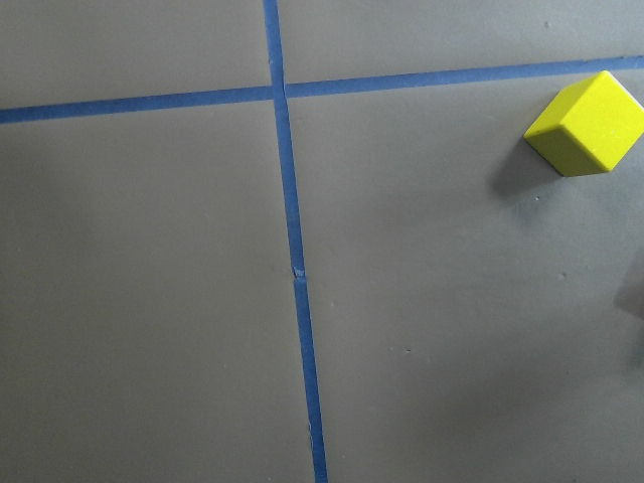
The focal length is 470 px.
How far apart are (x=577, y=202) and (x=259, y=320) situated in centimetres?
26.1

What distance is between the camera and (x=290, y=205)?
344 millimetres

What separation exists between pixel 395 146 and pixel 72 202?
0.773 feet

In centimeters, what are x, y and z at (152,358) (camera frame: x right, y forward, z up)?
(-12.5, 34.4, -8.4)

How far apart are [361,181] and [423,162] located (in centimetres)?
4.8

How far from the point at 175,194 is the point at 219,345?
0.378 ft

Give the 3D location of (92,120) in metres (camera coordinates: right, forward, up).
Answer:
(-0.161, 0.328, 0.087)

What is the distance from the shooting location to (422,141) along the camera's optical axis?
13.72 inches

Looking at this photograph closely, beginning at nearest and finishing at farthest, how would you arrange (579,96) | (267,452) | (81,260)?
(579,96) < (81,260) < (267,452)

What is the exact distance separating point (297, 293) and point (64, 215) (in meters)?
0.174

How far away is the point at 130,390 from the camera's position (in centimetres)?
34.4

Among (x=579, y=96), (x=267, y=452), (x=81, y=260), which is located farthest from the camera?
(x=267, y=452)

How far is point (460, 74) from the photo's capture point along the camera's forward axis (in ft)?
1.139

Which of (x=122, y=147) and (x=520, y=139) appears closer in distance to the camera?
(x=122, y=147)

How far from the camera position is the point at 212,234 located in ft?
1.118

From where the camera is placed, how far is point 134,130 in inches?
13.02

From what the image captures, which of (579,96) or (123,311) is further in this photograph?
(123,311)

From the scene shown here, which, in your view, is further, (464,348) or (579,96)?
(464,348)

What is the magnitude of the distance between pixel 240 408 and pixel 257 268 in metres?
0.107

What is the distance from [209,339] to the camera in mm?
346

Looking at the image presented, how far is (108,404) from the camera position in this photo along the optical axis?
1.126ft

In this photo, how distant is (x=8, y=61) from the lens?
0.320 m

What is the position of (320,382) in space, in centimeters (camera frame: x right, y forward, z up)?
(-0.1, 35.6, -10.5)
